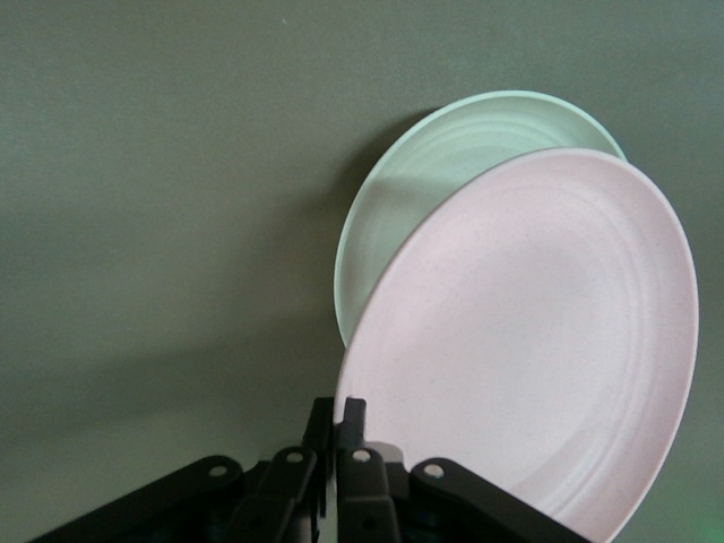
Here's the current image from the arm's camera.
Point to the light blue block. I can't tell, because I don't see any light blue block.
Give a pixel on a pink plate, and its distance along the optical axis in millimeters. <531, 339>, 207 mm
